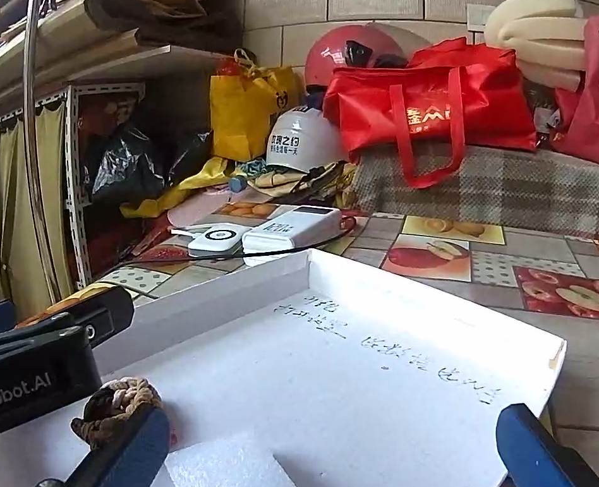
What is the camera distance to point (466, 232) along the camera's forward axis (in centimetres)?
54.7

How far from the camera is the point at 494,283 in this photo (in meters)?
0.384

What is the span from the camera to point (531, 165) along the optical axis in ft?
2.019

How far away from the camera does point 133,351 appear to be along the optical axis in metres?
0.268

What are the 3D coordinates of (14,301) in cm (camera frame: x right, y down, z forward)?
(-112.6, 18.2, 122.1)

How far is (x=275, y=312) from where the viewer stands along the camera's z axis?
33.9 cm

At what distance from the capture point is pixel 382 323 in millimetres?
310

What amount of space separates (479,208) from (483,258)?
266mm

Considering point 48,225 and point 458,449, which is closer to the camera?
point 458,449

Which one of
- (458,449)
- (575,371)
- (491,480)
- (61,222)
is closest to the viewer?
(491,480)

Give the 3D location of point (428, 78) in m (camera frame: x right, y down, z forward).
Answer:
(0.236, -0.322, 0.671)

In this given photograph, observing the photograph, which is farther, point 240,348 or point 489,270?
point 489,270

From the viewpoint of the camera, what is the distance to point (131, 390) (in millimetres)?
209

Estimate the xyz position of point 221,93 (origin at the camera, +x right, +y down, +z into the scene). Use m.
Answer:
(-0.189, -0.359, 0.872)

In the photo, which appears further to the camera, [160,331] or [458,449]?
[160,331]

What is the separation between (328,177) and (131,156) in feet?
1.696

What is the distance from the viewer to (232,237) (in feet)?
1.648

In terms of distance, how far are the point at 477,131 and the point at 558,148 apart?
0.213 meters

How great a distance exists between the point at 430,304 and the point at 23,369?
0.266 meters

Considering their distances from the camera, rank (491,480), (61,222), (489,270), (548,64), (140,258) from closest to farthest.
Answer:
(491,480), (489,270), (140,258), (548,64), (61,222)

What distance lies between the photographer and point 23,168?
40.49 inches

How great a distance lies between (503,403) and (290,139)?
0.763 meters

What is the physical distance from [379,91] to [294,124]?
24.6 centimetres
